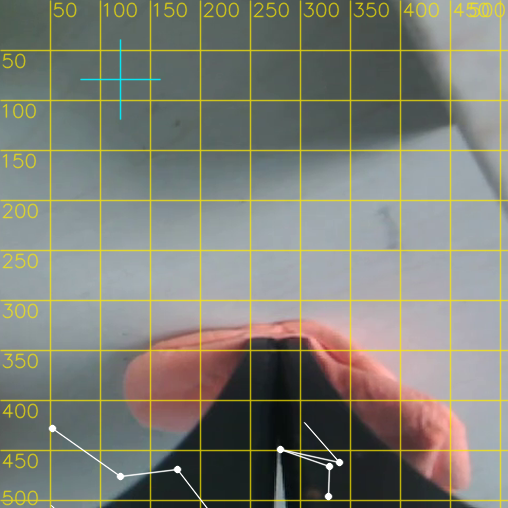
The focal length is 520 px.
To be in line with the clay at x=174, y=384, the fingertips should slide 23 mm left.
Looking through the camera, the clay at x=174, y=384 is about 111 mm away.
